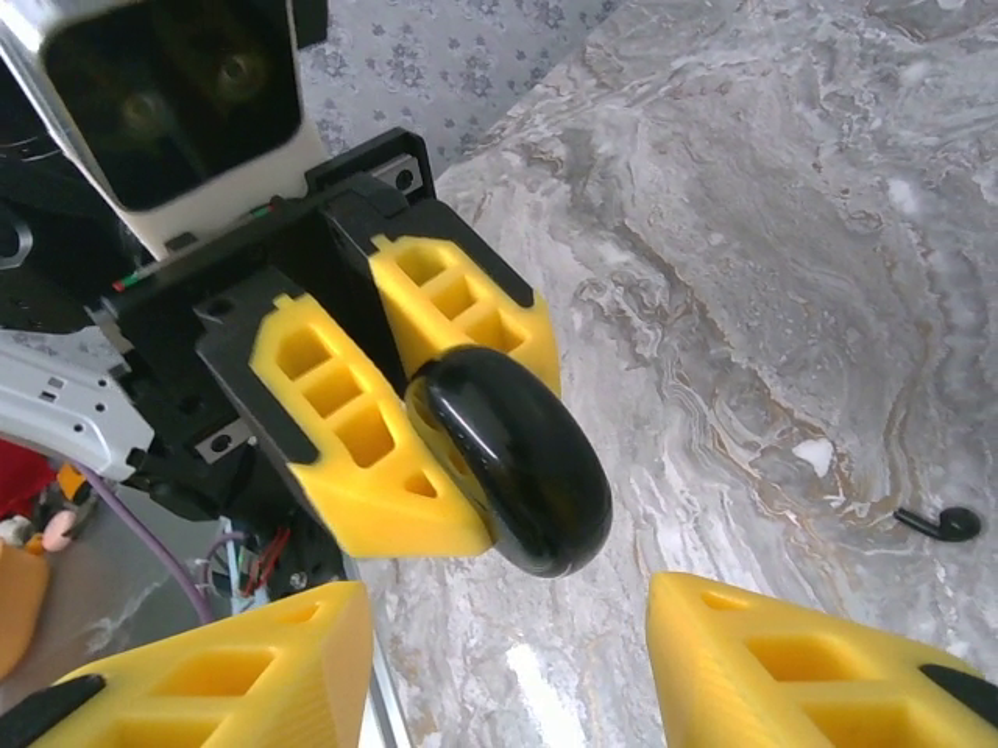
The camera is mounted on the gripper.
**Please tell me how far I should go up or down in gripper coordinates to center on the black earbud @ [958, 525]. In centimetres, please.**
You'd move 10.5 cm down.

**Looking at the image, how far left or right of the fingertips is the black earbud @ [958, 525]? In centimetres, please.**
It's 20.4 cm right.

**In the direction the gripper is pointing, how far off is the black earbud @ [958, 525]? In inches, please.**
About 5.7 in, forward only.

